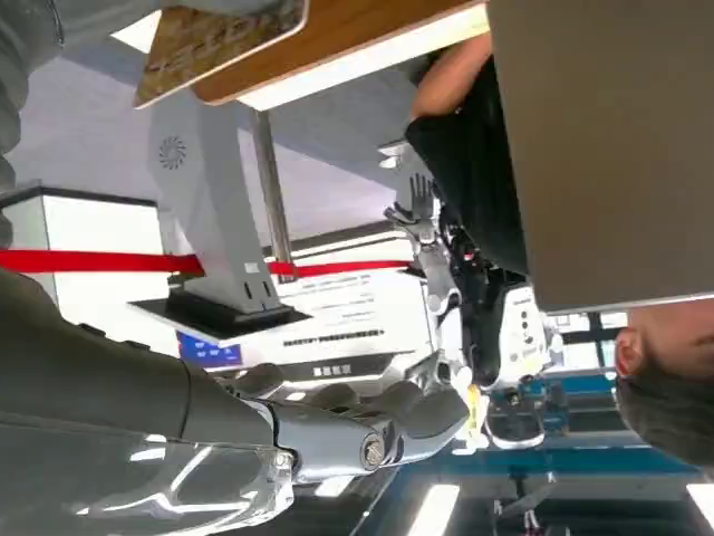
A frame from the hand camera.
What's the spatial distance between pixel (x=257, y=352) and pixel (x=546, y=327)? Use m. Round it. 7.2
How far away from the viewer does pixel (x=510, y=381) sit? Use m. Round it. 1.9
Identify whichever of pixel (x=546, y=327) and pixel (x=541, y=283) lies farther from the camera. pixel (x=546, y=327)
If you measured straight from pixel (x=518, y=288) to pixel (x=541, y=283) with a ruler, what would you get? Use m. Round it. 1.8
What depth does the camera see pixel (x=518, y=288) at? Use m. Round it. 1.9
